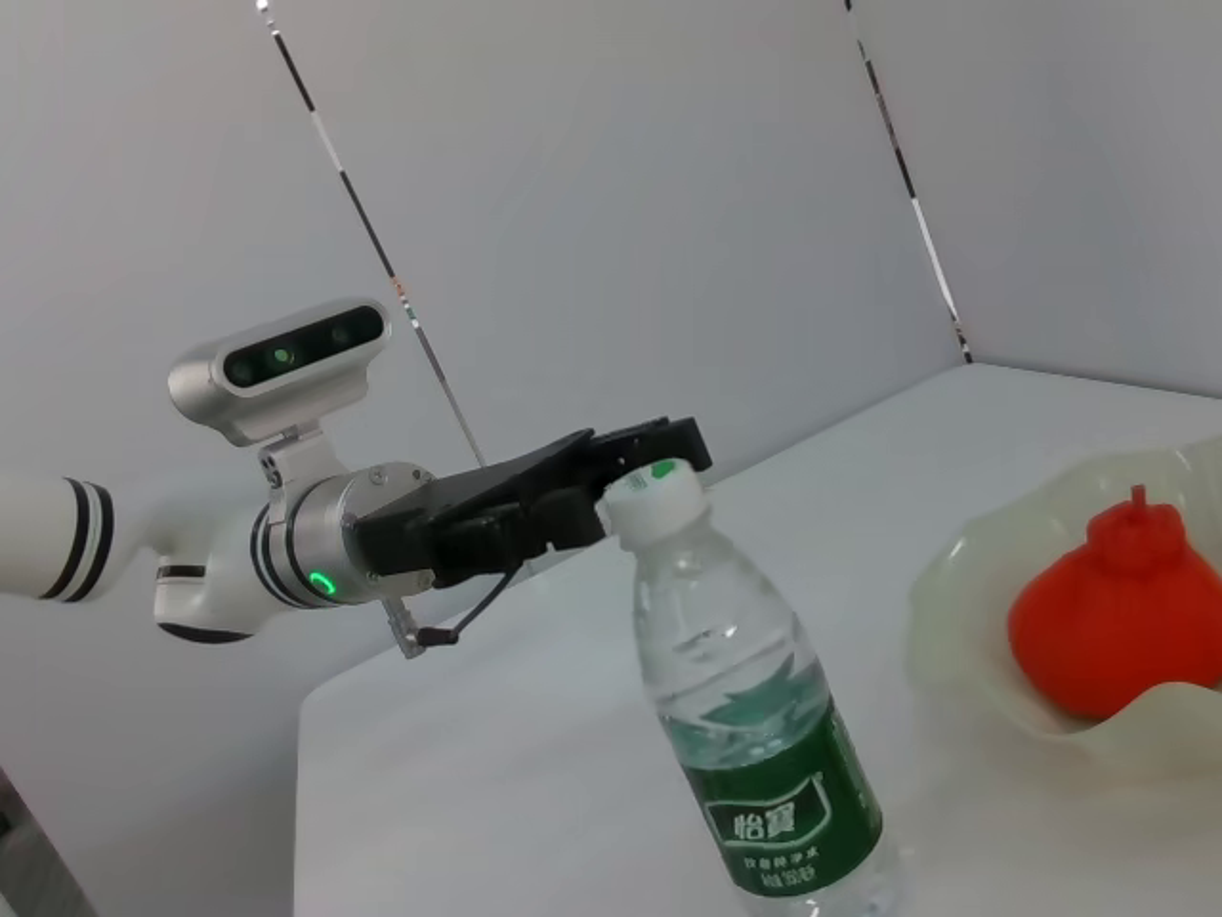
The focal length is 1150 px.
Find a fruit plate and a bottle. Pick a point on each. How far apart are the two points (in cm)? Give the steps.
Fruit plate: at (1169, 734), depth ≈ 39.0 cm
Bottle: at (736, 686), depth ≈ 38.2 cm
Offset in the image plane ≈ 14.6 cm
Depth offset = 39.0 - 38.2 = 0.8 cm
Distance = √(offset in the image plane² + depth offset²) = √(14.6² + 0.8²) = 14.6 cm
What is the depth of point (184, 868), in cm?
90.8
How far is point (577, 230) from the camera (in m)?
0.90
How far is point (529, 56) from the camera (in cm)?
86.4
